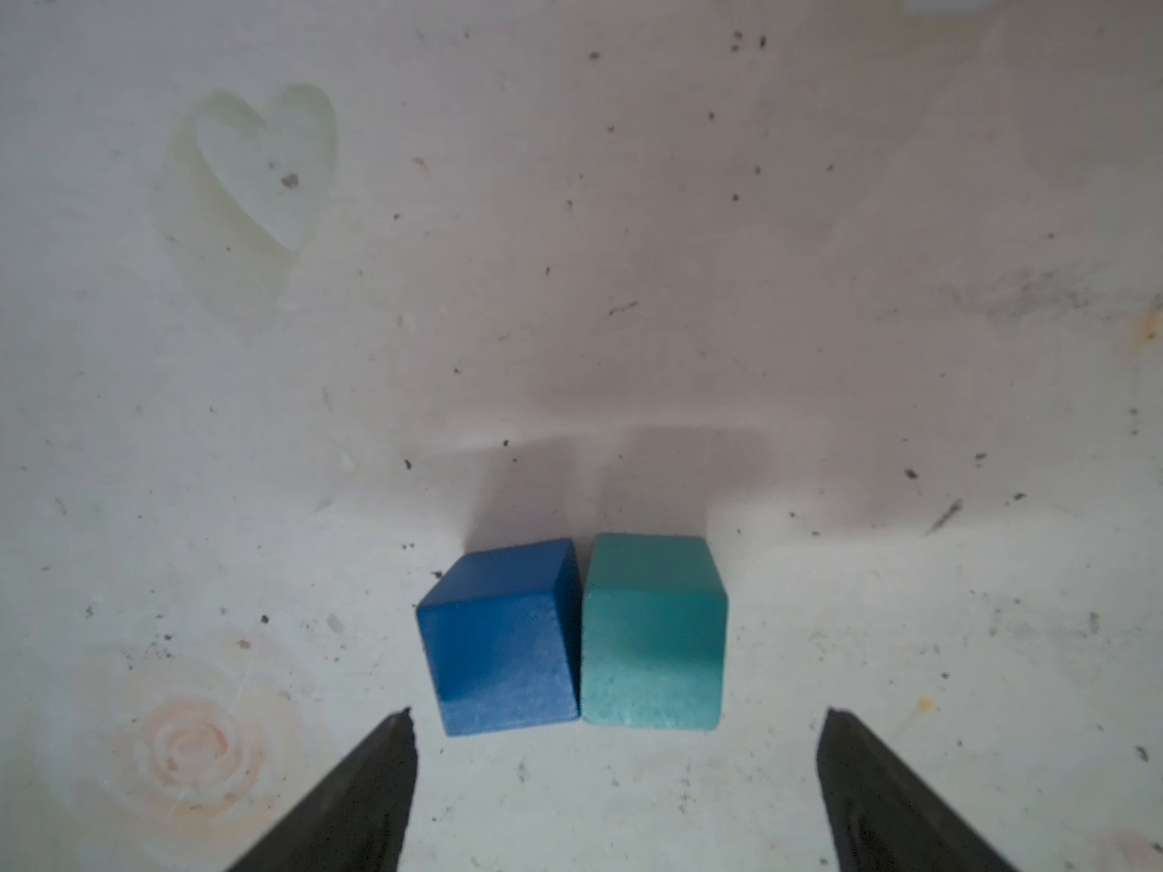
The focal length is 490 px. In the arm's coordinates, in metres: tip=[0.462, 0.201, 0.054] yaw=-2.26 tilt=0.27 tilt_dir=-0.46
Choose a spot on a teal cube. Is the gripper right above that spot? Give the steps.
Teal cube: pixel (652, 631)
Going straight down, the gripper lands at: (615, 707)
Error right in the picture ≈ 0.008 m
Error up in the picture ≈ 0.017 m
Picture right, in the arm's axes = (cos(yaw), sin(yaw)) = (cos(-2.26), sin(-2.26)) = (-0.636, -0.772)
Picture up, in the arm's axes = (-sin(yaw), cos(yaw)) = (0.772, -0.636)
Move = error right × picture right + error up × picture up = 0.008 × (-0.636, -0.772) + 0.017 × (0.772, -0.636) = (0.008, -0.017) m
New position = tip + move = (0.462, 0.201) + (0.008, -0.017) = (0.470, 0.184) m
Length of the move = √(0.008² + (-0.017)²) = 0.019 m
Lined up (within 0.02 m)? 0.019 < 0.02, so yes
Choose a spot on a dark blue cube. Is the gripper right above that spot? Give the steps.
Dark blue cube: pixel (499, 638)
Going straight down, the gripper lands at: (615, 707)
Error right in the picture ≈ -0.023 m
Error up in the picture ≈ 0.014 m
Picture right, in the arm's axes = (cos(yaw), sin(yaw)) = (cos(-2.26), sin(-2.26)) = (-0.636, -0.772)
Picture up, in the arm's axes = (-sin(yaw), cos(yaw)) = (0.772, -0.636)
Move = error right × picture right + error up × picture up = -0.023 × (-0.636, -0.772) + 0.014 × (0.772, -0.636) = (0.025, 0.009) m
New position = tip + move = (0.462, 0.201) + (0.025, 0.009) = (0.487, 0.210) m
Length of the move = √(0.025² + 0.009²) = 0.027 m
Lined up (within 0.02 m)? 0.027 ≥ 0.02, so no
